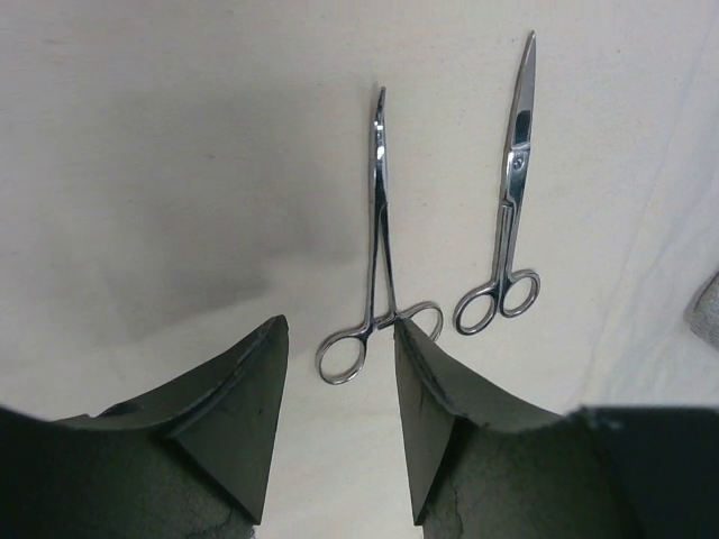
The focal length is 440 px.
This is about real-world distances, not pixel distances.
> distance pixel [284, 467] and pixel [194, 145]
16cm
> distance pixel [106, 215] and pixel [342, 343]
10cm
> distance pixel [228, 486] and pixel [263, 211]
9cm
